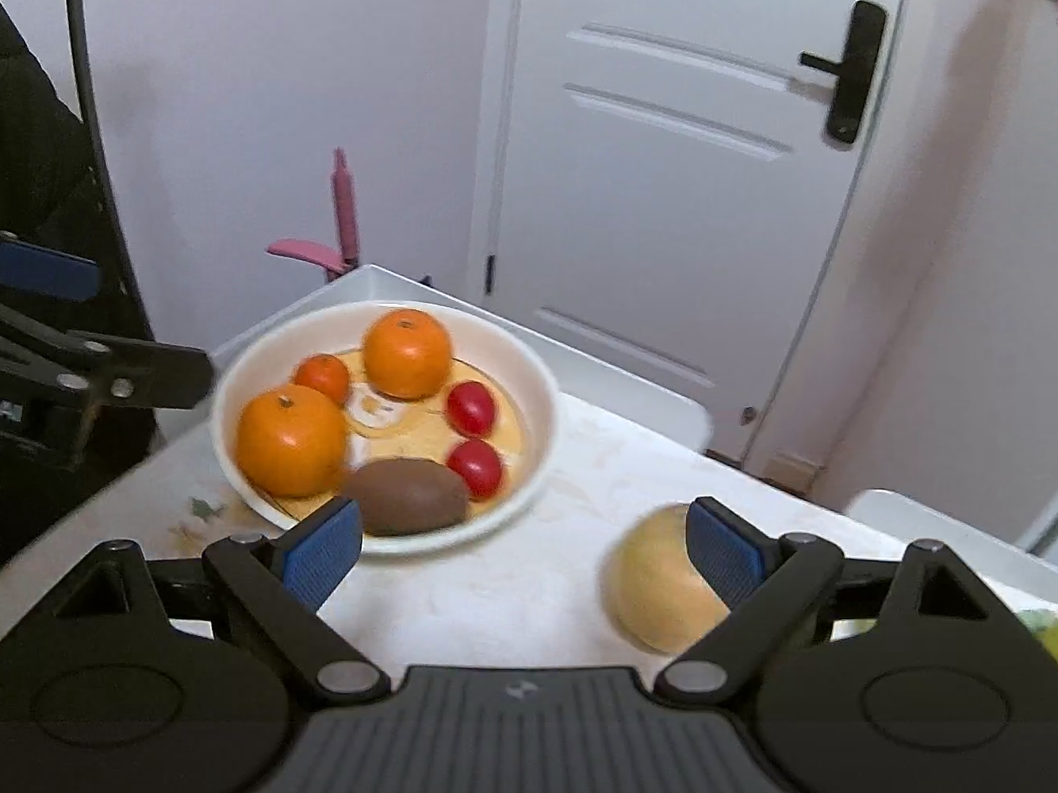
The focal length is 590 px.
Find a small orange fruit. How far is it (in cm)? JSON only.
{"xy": [408, 355], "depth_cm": 35.4}
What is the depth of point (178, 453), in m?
0.311
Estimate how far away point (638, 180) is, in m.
1.191
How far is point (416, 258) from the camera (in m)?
1.321
